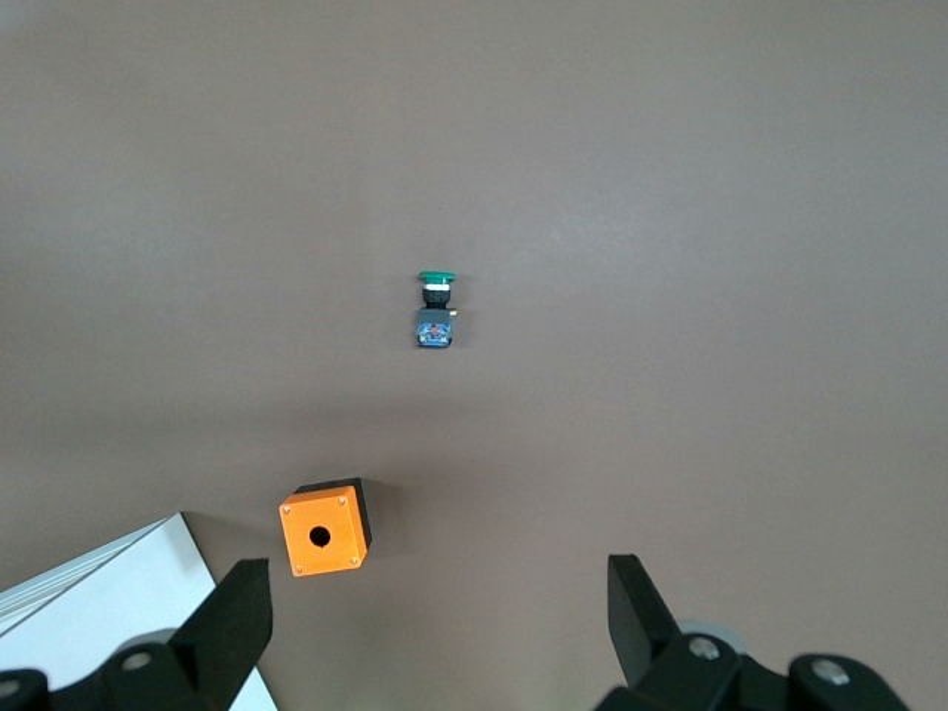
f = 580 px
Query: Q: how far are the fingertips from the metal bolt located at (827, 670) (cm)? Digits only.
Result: 9.8
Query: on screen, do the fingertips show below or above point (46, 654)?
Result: above
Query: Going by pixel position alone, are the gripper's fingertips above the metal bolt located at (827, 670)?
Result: yes
